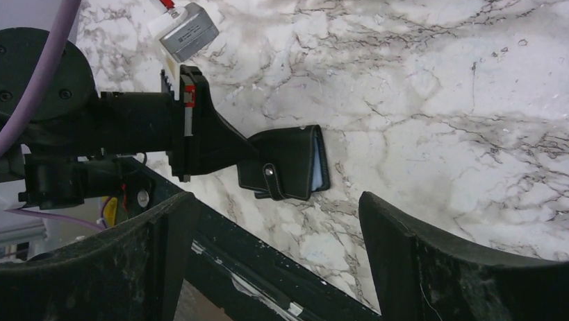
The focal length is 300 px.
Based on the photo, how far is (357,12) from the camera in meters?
0.302

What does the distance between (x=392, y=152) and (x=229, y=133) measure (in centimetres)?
16.6

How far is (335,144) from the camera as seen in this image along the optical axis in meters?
0.320

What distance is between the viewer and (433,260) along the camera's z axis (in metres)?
0.073

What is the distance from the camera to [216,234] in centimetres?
41.9

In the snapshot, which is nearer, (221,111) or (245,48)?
(245,48)

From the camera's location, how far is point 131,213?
1.697ft

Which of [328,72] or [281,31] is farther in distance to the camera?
[281,31]

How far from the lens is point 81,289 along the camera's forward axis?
0.221ft

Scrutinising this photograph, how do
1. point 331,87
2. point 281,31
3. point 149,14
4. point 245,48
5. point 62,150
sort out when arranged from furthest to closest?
1. point 149,14
2. point 245,48
3. point 281,31
4. point 331,87
5. point 62,150

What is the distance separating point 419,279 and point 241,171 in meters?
0.310

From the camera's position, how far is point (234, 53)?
15.33 inches

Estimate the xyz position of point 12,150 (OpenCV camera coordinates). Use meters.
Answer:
(-0.201, -0.008, 0.223)

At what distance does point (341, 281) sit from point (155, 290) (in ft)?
0.841

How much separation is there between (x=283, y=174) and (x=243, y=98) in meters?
0.116

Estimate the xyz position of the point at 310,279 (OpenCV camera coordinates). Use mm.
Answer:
(30, 136, 342)

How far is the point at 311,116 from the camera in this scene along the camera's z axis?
1.095 feet

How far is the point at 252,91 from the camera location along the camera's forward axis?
0.376 meters

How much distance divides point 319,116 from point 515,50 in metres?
0.177

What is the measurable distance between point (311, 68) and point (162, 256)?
10.68 inches

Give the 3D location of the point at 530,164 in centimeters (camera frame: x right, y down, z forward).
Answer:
(19.4, 0.3, 23.3)

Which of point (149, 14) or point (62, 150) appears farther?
point (149, 14)

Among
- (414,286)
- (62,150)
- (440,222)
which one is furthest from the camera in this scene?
(440,222)
